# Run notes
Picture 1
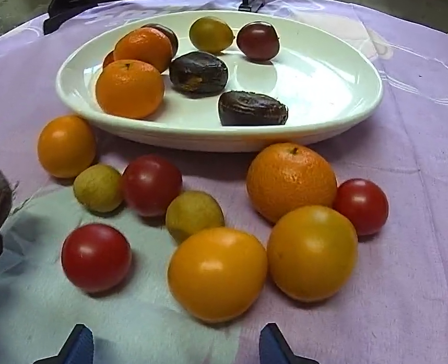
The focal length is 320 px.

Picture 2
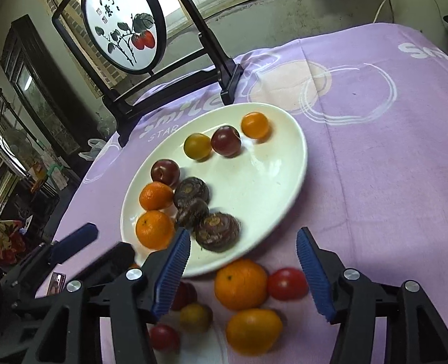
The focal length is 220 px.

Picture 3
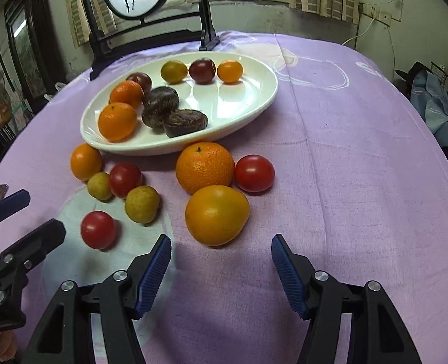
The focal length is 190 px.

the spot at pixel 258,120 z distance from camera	20.2cm
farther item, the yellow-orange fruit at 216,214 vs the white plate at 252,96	the white plate
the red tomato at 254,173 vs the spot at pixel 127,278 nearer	the spot at pixel 127,278
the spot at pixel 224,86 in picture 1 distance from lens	24.0cm
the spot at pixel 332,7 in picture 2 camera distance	64.8cm
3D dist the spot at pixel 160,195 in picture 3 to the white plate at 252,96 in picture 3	15.8cm
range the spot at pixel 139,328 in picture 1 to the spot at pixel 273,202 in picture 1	7.9cm
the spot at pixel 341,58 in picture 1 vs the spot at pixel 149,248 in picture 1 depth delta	12.6cm
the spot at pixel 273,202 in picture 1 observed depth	14.2cm
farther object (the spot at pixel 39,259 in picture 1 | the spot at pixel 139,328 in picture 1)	the spot at pixel 39,259 in picture 1
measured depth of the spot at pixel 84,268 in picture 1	11.8cm
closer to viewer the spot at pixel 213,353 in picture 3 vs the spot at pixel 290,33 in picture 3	the spot at pixel 213,353 in picture 3
